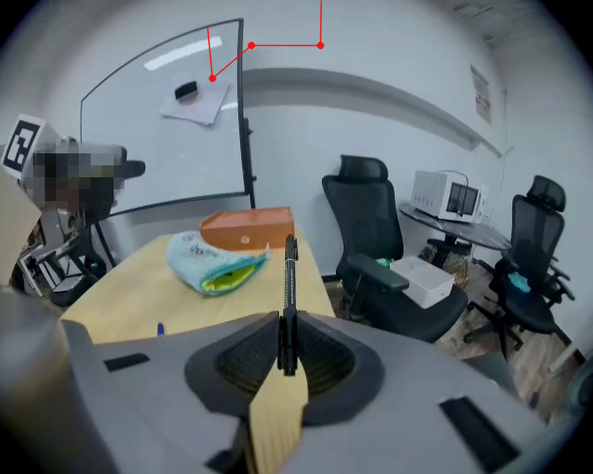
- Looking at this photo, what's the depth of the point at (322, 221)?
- 1047 mm
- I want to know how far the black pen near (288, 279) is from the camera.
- 134 mm
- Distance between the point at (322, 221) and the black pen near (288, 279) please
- 944 mm
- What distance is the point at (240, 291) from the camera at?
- 236 mm
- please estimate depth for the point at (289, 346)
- 94 mm
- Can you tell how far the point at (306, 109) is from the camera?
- 730 mm
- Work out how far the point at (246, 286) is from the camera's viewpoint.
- 247 mm
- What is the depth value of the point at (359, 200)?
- 827 mm
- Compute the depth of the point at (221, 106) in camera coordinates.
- 463 mm
